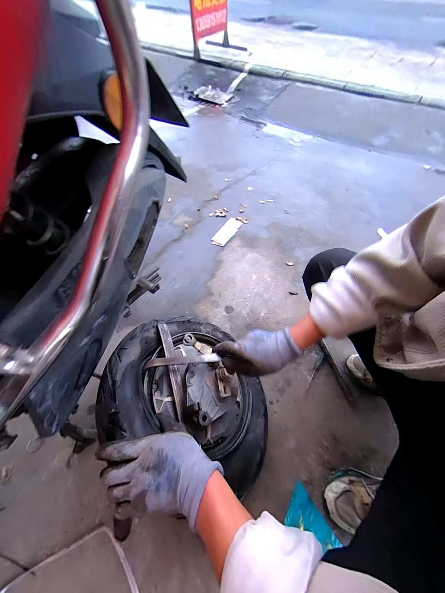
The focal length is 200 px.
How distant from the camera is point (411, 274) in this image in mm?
278

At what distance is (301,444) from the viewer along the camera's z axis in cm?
50.3

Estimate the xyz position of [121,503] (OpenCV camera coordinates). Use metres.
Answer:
(-0.128, 0.265, 0.257)

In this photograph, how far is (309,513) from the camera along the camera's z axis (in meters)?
0.436

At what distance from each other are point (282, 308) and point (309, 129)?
4.348 ft

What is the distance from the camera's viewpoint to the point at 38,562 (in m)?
0.388

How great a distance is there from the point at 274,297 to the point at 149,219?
527 millimetres

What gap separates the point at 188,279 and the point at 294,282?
0.409 meters

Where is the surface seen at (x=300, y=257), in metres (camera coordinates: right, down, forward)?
(0.326, -0.163, 0.839)

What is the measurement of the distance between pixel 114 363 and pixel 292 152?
1.445 m

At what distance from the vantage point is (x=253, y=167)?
1.174 m

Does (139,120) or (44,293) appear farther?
(44,293)

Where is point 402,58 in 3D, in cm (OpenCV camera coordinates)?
(116.8, -154.8, 130.4)

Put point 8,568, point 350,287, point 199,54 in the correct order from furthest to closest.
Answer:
point 199,54, point 8,568, point 350,287

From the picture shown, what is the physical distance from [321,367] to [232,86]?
82.82 inches

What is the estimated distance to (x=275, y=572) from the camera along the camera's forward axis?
0.185m

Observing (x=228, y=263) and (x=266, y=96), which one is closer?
(x=228, y=263)

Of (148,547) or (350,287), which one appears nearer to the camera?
(350,287)

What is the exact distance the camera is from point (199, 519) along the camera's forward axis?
0.244 m

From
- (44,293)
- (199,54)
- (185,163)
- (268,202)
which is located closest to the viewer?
(44,293)

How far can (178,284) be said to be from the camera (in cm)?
76.2

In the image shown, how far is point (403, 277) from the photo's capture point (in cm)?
28.4

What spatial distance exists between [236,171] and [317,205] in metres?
0.502
